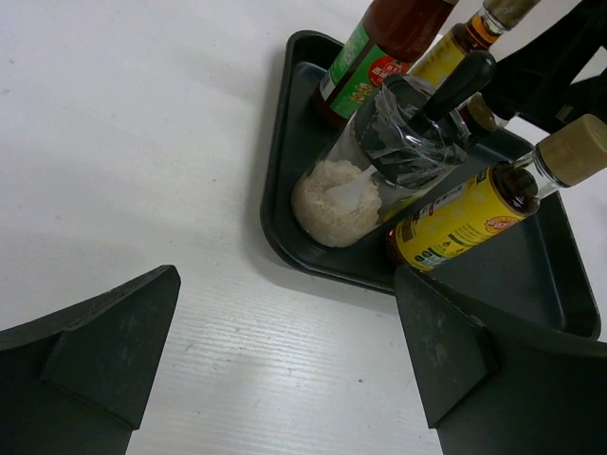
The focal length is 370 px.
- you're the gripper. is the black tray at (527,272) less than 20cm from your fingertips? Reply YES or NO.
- NO
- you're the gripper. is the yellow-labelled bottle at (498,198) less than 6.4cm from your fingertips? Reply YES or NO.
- NO
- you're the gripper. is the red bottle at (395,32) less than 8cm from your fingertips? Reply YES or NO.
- NO
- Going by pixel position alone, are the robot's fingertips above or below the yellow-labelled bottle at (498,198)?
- below
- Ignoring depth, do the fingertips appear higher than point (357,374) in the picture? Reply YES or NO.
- YES
